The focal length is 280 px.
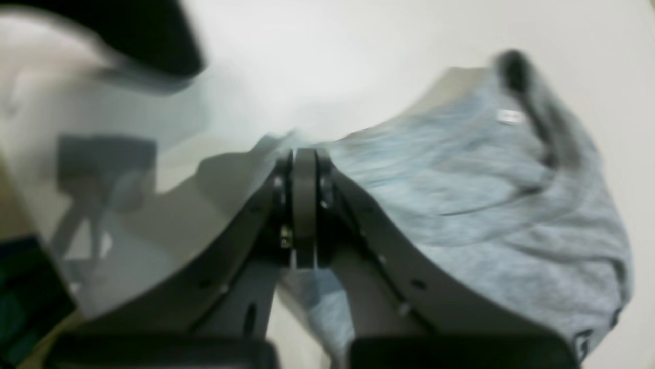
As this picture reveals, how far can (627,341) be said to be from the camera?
10.90 inches

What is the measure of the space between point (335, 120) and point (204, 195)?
3.45 inches

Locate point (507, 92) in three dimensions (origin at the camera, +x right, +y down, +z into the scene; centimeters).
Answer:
(12.7, -6.5, 19.8)

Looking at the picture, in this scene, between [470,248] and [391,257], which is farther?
[470,248]

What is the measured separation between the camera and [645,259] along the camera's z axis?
0.27 meters

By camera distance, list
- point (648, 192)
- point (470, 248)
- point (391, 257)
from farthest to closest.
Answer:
1. point (648, 192)
2. point (470, 248)
3. point (391, 257)

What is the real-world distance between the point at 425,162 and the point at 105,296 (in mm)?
199

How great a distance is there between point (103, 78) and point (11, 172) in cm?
6.1

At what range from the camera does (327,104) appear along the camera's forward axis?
16.9 cm

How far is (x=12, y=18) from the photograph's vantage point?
0.12 metres

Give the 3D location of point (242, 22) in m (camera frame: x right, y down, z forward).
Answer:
(-0.046, -0.088, 0.151)

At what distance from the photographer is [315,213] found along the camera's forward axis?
0.09 m

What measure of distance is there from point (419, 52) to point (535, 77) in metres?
0.09

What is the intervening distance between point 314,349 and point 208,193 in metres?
0.12

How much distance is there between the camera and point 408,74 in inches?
7.15

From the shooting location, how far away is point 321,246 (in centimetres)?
9.4

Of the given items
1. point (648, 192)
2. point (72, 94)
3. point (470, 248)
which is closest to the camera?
point (72, 94)

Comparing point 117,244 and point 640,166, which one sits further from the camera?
point 640,166

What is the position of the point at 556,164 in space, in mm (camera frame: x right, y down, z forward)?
(172, -15, 209)

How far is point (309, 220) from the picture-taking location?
0.300 feet

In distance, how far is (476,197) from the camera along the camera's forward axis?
0.19m

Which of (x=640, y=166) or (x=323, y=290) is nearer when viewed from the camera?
(x=323, y=290)

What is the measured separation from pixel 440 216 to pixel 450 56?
10.8cm
